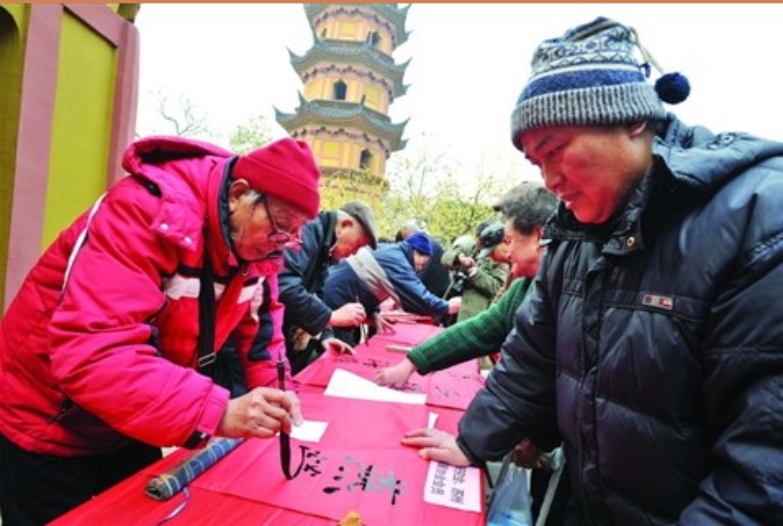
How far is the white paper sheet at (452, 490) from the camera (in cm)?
116.2
